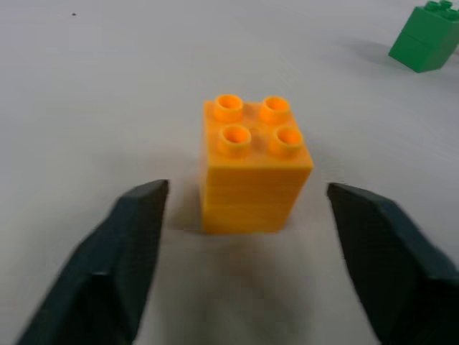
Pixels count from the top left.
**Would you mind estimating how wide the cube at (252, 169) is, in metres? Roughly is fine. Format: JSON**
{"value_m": 0.03}

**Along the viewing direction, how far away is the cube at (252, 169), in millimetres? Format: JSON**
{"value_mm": 92}

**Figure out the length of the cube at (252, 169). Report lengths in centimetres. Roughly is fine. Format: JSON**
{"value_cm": 5}

